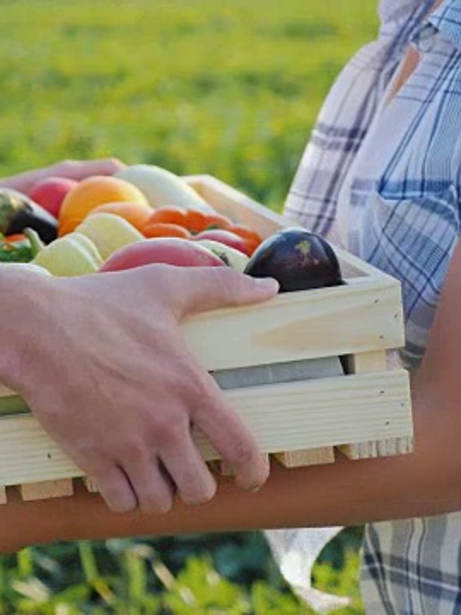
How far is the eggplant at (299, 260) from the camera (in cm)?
187.2
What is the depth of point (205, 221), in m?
2.338
